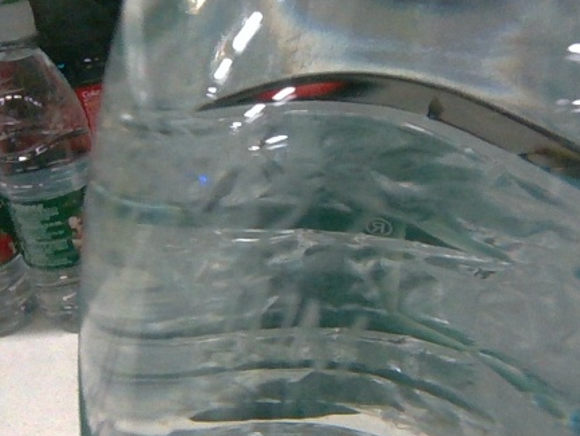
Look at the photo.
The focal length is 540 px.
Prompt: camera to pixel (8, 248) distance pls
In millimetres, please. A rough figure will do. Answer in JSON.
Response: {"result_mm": 352}

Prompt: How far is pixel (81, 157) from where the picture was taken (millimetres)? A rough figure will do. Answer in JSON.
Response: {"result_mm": 326}

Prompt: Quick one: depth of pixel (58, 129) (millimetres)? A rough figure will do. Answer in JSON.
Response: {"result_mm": 315}

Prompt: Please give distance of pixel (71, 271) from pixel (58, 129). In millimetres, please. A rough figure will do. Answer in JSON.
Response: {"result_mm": 95}

